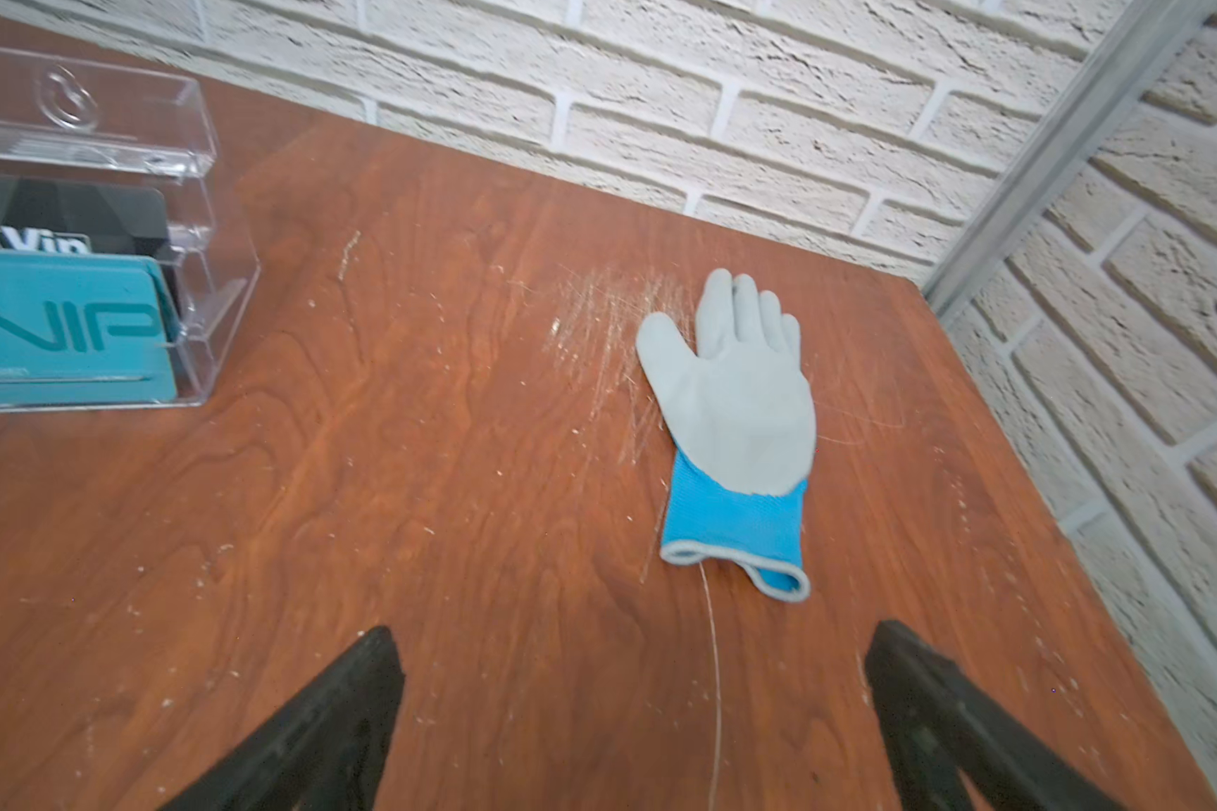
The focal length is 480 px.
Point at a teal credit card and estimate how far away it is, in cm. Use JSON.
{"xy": [81, 325], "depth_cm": 19.3}
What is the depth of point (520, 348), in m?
0.30
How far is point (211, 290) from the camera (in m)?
0.23
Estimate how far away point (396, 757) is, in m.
0.16
